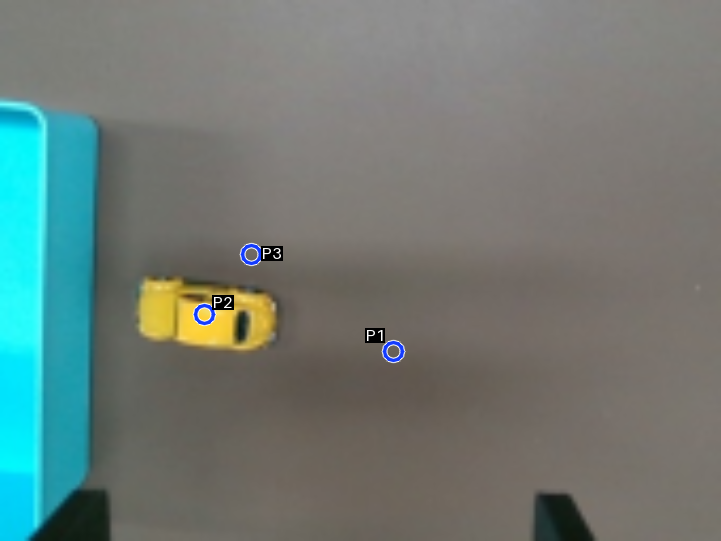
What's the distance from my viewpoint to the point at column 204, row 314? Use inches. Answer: 21.3 inches
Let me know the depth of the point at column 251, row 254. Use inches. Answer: 22.1 inches
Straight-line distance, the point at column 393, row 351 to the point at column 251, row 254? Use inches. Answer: 5.3 inches
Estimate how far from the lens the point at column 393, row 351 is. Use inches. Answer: 22.5 inches
